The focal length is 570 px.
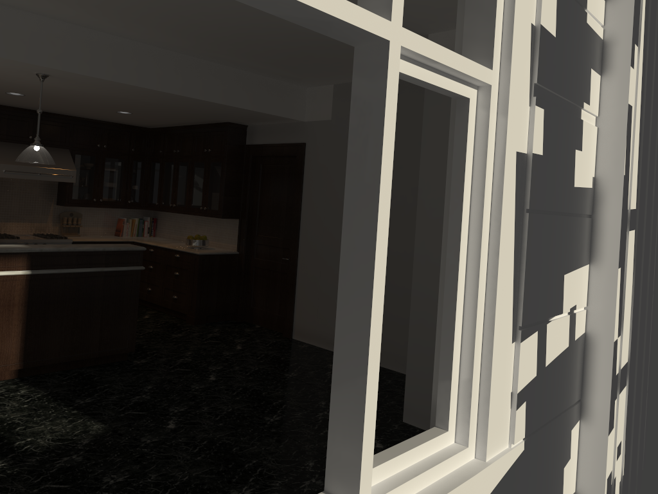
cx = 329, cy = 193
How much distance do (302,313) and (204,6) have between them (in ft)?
12.5

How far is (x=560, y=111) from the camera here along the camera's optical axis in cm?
284

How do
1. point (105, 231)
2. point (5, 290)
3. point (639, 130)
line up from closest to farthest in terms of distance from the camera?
point (639, 130), point (5, 290), point (105, 231)

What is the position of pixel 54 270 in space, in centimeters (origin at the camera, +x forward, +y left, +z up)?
(484, 234, -66)

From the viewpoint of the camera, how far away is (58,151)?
25.2 feet

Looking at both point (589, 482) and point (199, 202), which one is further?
point (199, 202)

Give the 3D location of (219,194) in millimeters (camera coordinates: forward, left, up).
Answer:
(7406, 1430, -16)

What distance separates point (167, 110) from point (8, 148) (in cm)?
228

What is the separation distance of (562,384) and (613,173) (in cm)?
122

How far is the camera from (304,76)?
6228 mm

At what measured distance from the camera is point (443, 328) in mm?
2437

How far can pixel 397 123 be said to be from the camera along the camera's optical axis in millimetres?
5862

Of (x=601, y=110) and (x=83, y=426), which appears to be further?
(x=83, y=426)

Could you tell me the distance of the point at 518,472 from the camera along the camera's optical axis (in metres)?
2.63

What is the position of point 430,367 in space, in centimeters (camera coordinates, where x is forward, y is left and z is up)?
(423, -75, -130)

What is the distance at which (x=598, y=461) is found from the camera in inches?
127

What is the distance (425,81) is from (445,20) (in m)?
2.12

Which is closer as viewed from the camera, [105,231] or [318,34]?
[318,34]

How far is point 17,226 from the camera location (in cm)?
767

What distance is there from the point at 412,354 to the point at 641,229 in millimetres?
1829

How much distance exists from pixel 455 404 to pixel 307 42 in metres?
3.37

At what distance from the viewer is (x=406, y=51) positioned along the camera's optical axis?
199cm

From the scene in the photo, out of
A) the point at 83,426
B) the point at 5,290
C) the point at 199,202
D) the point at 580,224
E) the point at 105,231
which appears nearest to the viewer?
the point at 580,224
